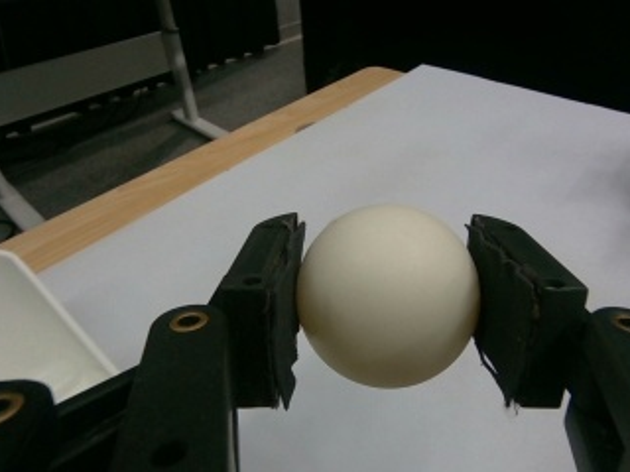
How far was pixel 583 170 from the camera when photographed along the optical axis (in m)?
0.431

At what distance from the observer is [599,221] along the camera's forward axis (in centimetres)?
36.7

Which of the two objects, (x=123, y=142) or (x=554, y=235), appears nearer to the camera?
(x=554, y=235)

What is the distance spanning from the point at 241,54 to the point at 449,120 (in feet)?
7.749

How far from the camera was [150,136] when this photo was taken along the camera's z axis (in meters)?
1.916

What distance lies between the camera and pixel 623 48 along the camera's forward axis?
2.410ft

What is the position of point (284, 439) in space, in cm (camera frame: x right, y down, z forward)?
(-1.7, 11.4, 23.9)

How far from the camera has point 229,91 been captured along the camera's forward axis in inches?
88.77

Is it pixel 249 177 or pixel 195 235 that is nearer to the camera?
pixel 195 235

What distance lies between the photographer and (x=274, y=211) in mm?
403

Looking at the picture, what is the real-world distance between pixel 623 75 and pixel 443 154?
1.827 feet

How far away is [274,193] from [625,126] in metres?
0.434

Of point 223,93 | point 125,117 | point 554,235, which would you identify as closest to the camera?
point 554,235

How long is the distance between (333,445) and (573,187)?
0.344 m

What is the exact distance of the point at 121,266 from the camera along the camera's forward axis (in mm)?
356

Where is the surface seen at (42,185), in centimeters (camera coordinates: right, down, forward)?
(-101.5, -18.8, 166.3)

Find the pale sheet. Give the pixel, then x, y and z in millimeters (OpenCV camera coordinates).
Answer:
[518, 168], at (216, -72, 439)

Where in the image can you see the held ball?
[386, 294]

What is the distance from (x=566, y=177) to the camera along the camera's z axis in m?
0.420
